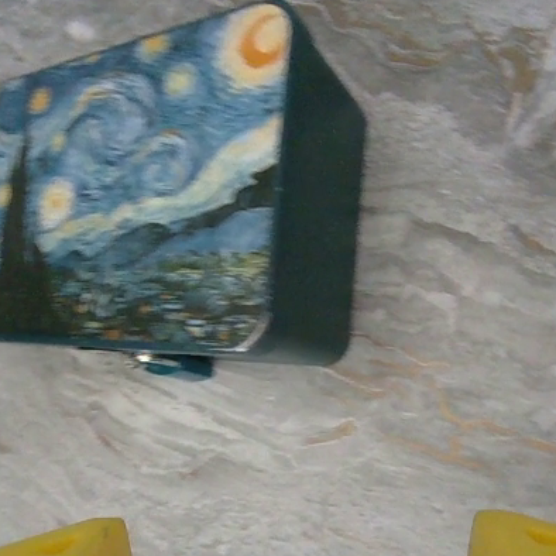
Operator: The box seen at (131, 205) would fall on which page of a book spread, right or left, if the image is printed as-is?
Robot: left
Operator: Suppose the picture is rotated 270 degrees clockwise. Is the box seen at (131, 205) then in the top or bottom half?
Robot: bottom
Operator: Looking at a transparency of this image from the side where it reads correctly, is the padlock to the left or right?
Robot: left
